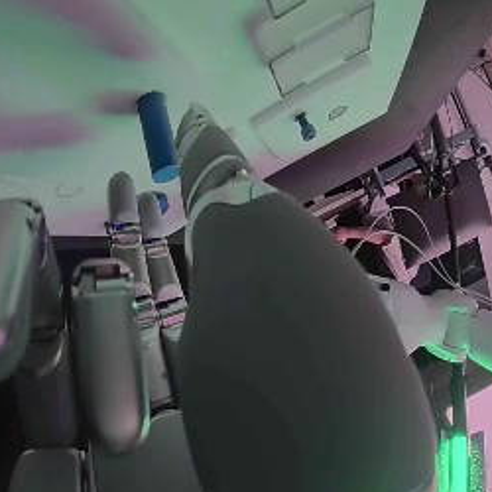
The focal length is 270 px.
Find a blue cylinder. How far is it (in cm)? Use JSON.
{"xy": [152, 107], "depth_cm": 13.3}
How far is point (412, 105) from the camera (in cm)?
32.3
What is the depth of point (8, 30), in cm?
7.3
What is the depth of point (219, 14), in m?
0.11
